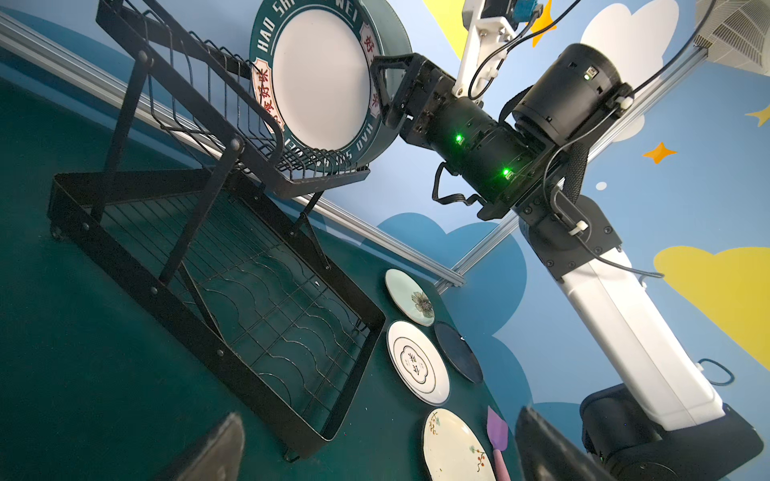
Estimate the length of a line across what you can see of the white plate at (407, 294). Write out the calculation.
True span ~ 19.5 cm
Edges: (387, 271), (432, 323)
Apparent span = sqrt((432 - 387)**2 + (323 - 271)**2) = 69 px
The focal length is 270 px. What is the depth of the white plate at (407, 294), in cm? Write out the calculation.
Distance from the camera = focal length * true span / apparent span = 270 * 19.5 / 69 = 76.3 cm
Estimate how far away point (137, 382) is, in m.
0.273
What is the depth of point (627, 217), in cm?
75.4
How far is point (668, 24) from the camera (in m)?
0.683
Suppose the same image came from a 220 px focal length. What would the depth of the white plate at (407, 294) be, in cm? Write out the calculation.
Distance from the camera = focal length * true span / apparent span = 220 * 19.5 / 69 = 62.2 cm
